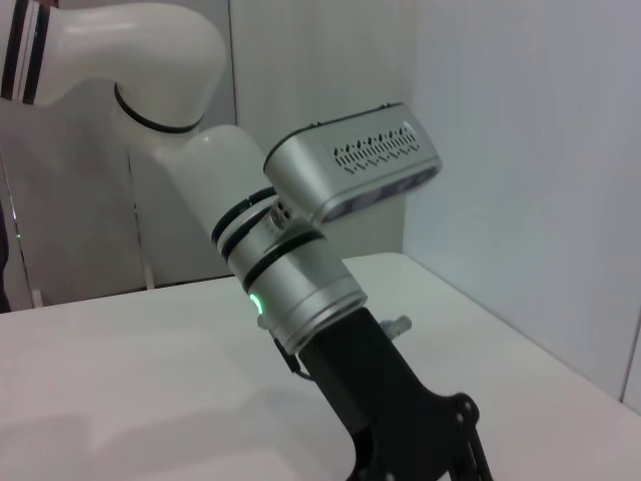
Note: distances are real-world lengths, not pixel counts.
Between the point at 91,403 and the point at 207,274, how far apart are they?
5.063ft

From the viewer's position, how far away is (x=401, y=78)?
111.1 centimetres

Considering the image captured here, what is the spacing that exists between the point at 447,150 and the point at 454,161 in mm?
19

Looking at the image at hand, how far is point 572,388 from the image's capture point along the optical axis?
572 mm

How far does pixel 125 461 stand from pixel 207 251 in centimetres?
158.8

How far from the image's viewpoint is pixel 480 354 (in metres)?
0.624

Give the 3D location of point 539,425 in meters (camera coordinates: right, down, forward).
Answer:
(0.181, 0.156, 0.523)

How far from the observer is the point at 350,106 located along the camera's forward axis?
4.240 feet

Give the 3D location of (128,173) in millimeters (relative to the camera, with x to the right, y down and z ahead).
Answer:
(-594, -206, 1828)

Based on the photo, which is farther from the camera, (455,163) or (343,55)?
(343,55)

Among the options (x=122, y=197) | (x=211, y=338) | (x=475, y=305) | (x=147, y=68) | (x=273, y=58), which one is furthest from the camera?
(x=122, y=197)

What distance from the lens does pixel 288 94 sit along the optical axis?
1559mm

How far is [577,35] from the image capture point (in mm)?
544

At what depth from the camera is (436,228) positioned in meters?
0.786

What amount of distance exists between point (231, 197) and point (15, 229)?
1.605m

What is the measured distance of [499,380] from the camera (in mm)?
583

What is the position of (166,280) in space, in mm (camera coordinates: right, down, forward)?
(-531, 124, 2016)

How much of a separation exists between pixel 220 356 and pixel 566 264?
1.151ft

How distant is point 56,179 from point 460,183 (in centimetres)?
138.4

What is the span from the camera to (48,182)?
1.738 m

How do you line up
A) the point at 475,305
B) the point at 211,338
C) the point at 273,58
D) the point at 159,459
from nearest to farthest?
the point at 159,459 → the point at 211,338 → the point at 475,305 → the point at 273,58

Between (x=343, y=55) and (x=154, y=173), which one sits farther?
(x=154, y=173)

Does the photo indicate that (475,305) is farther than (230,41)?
No
